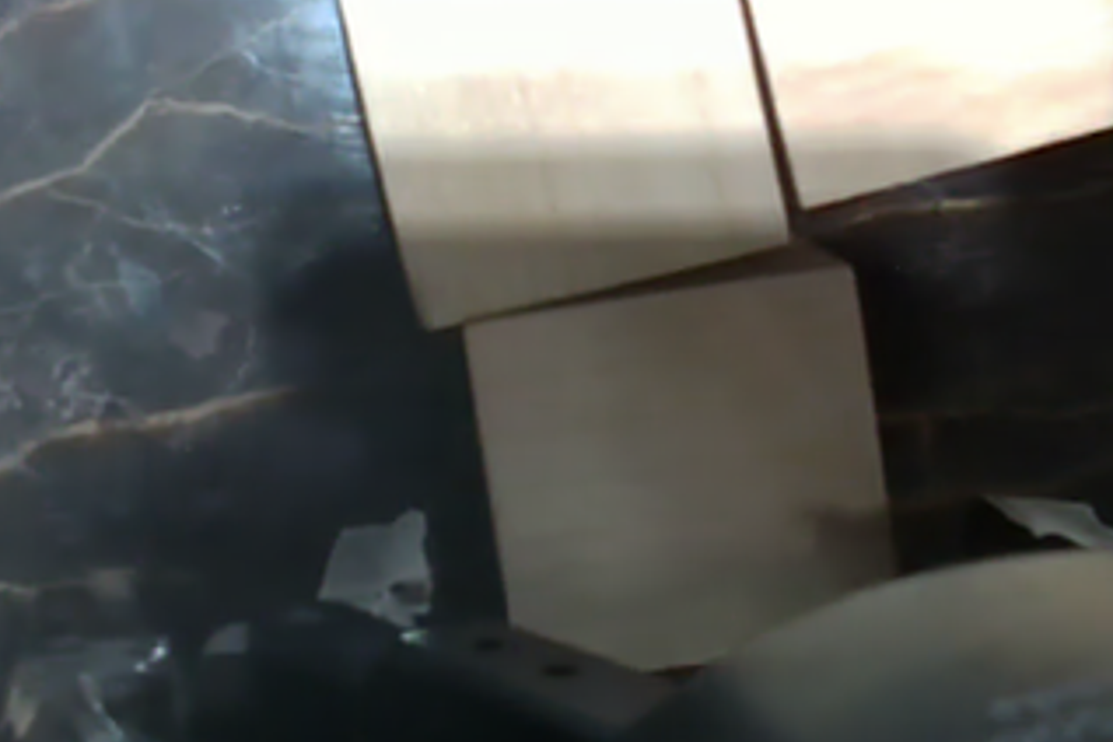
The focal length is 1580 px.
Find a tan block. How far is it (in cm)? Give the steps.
Pixel: (547, 26)
Endpoints: (373, 134), (748, 47)
Size in the image = √((748 - 373)² + (134 - 47)²) = 385 px
Real size ≈ 4.7 cm
Depth = focal length × real size / size in the image = 1580 × 4.7 / 385 = 19.3 cm
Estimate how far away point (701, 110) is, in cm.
19.5
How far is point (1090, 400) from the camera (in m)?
0.249
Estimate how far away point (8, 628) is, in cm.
25.2
